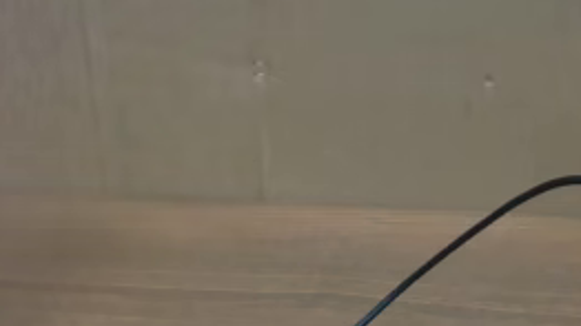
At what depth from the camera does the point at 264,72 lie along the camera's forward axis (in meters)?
0.624

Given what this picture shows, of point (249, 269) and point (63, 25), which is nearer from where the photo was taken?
point (249, 269)

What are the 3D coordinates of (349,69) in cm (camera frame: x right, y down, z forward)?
(5.1, -7.6, 60.7)

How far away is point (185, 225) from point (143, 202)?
0.070 m

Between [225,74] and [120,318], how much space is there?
0.776 ft

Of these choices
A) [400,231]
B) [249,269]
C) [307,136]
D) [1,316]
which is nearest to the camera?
[1,316]

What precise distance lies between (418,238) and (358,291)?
97mm

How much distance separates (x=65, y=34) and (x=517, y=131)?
0.391 meters

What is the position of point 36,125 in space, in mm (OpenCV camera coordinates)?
(-224, -32, 688)

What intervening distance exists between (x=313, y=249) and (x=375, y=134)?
0.121 meters

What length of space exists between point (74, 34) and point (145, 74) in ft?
0.217

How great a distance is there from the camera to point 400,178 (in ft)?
2.059

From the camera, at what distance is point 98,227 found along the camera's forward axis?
62.3cm

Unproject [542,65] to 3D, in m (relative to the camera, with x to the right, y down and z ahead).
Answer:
(0.203, -0.079, 0.569)

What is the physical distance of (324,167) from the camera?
640 millimetres

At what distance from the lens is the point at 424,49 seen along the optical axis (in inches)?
23.13

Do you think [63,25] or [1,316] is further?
[63,25]

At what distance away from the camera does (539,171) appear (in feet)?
1.957

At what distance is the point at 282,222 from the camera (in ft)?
2.015

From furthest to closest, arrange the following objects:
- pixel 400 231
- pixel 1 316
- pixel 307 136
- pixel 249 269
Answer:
pixel 307 136 → pixel 400 231 → pixel 249 269 → pixel 1 316

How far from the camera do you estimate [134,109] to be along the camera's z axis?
662mm

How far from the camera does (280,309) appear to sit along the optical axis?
1.582 feet

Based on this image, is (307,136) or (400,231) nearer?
(400,231)
